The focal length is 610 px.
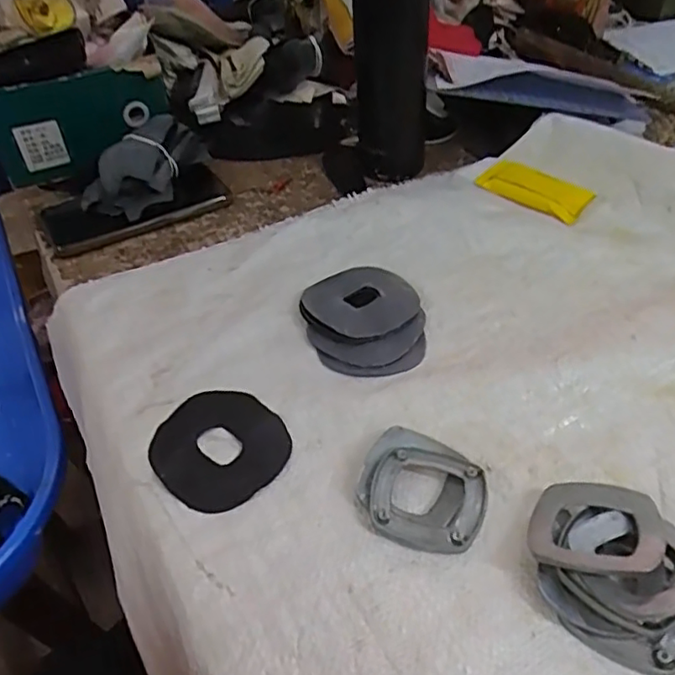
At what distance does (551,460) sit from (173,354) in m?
0.26

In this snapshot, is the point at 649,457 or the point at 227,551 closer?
the point at 227,551

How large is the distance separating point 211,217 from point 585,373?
0.35m

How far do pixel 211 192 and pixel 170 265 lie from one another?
0.12 metres

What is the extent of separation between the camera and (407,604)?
302mm

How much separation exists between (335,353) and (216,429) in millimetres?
98

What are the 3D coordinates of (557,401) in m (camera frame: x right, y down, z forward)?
(0.140, 0.041, 0.387)

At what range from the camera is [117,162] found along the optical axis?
0.55 meters

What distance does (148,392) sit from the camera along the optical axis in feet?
1.32

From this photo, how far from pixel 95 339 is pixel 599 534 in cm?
35.0

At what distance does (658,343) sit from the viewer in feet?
1.34

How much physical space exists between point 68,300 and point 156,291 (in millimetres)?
71

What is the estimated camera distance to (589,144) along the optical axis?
1.887 ft

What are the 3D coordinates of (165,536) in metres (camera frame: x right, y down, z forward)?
(-0.095, 0.110, 0.335)

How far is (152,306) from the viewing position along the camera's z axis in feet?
1.54

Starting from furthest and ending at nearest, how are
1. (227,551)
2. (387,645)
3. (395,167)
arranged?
1. (395,167)
2. (227,551)
3. (387,645)

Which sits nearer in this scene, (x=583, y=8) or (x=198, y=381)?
(x=198, y=381)

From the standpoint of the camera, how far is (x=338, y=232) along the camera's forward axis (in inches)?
21.11

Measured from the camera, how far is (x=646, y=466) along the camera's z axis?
0.36m

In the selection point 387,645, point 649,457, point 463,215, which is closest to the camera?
point 387,645

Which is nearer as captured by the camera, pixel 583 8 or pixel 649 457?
pixel 649 457

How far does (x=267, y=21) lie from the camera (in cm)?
78.9

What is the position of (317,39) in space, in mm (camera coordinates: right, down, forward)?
(-23, -354, 722)
